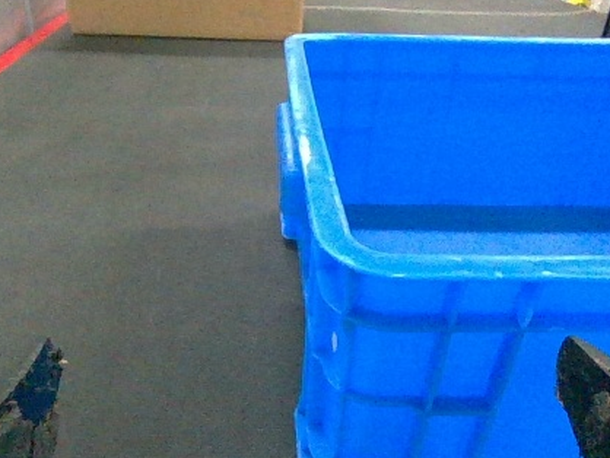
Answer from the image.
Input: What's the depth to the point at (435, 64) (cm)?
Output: 50 centimeters
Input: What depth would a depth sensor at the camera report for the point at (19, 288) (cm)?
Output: 45 centimeters
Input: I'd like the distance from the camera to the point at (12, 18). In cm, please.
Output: 108 centimeters
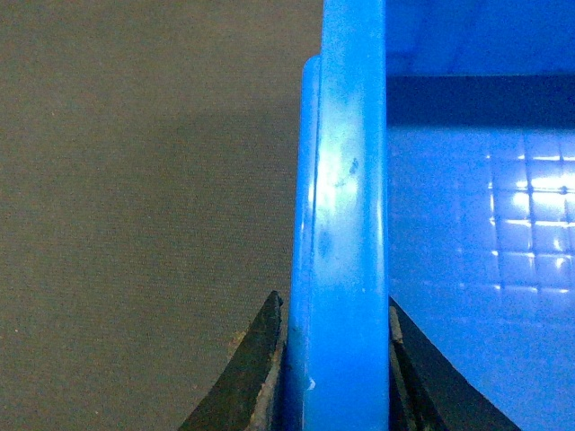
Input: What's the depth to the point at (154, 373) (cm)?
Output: 22 centimeters
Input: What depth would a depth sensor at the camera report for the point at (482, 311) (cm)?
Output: 22 centimeters
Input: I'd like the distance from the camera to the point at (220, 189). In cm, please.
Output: 26 centimeters
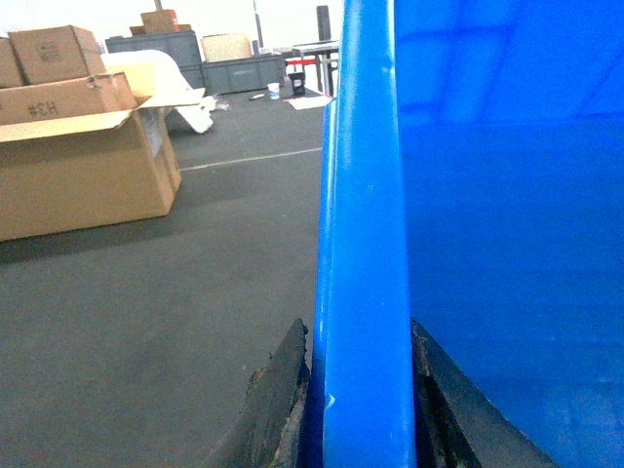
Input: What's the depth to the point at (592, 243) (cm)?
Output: 24 centimeters
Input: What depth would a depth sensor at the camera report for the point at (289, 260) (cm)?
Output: 72 centimeters
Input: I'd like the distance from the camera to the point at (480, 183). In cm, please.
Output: 26 centimeters
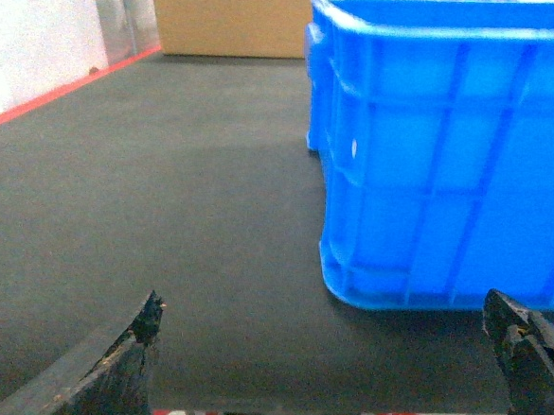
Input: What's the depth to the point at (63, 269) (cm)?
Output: 29 centimeters
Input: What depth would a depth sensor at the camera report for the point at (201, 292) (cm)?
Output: 27 centimeters
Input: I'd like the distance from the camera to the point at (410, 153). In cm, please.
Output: 19 centimeters
